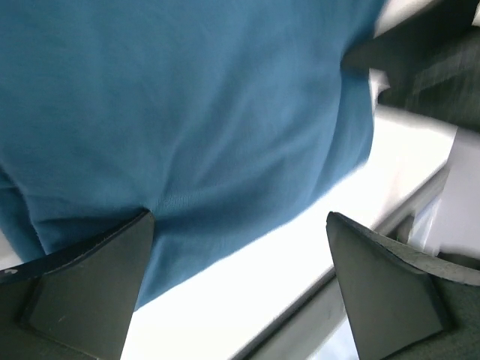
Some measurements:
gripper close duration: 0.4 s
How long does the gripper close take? 0.4 s
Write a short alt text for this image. Blurry wrist-camera close-up of rumpled fabric on a white surface, with dark gripper fingers in the foreground.
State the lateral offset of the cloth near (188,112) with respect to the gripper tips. Left by 0.9 inches.
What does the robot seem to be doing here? It seems to be handling a piece of fabric, maybe to fold or move it.
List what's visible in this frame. A blue cloth, a white surface, dark gripper fingers at the bottom, a blurry black object at the upper right and a dark strip at the lower right.
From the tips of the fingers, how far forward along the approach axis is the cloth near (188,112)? 1.3 inches.
